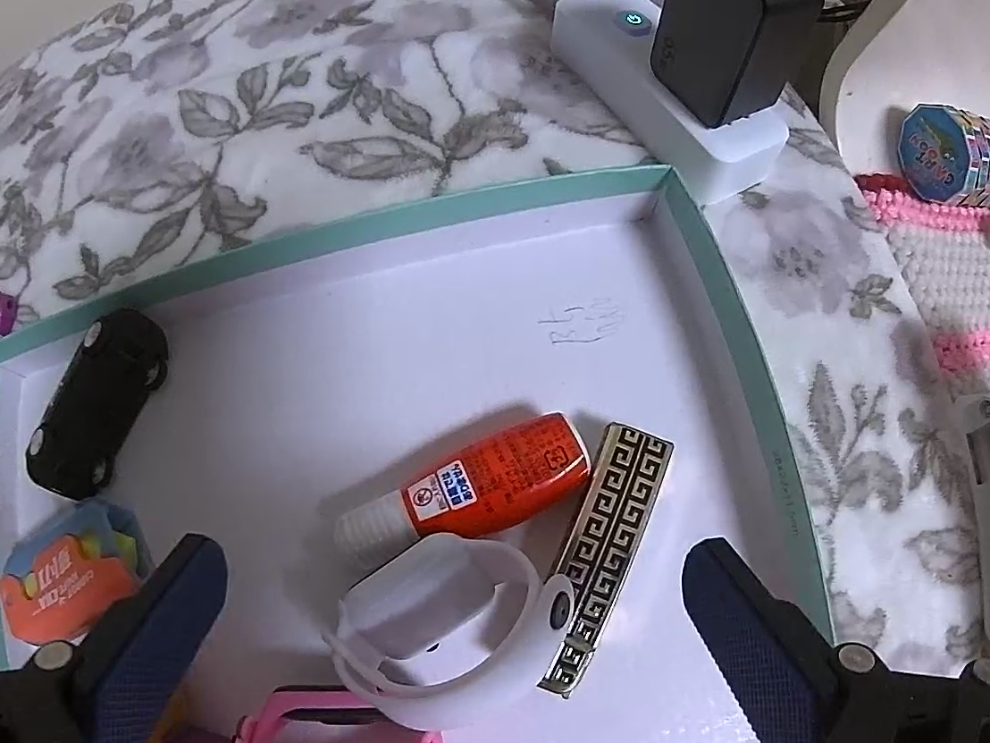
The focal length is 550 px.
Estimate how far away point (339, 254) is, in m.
0.184
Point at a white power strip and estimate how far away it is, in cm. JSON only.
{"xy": [664, 106], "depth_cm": 18.4}
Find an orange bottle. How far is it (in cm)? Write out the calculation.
Location: (485, 486)
Edges: (343, 551), (584, 444)
Span in the image = √((584 - 343)² + (551 - 444)²) = 264 px
Physical span ≈ 7.5 cm
Distance from the camera = focal length × physical span / span in the image = 550 × 7.5 / 264 = 15.6 cm
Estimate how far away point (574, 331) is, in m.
0.183
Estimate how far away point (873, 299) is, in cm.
17.9
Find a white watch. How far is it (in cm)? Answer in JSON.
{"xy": [449, 629], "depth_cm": 14.2}
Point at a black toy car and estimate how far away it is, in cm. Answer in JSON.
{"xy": [96, 406], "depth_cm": 17.2}
